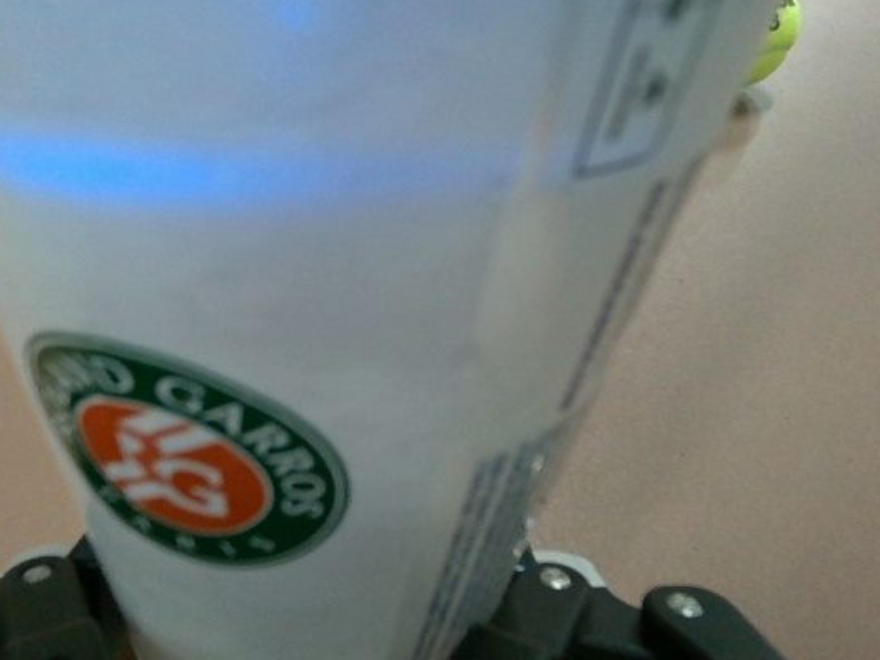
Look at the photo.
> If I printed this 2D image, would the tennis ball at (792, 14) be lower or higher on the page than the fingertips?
higher
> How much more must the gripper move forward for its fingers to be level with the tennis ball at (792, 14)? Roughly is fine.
0.22 m
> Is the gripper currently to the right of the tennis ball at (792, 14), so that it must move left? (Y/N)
N
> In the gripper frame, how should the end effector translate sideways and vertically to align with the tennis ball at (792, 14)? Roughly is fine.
0.26 m right, then 0.20 m up
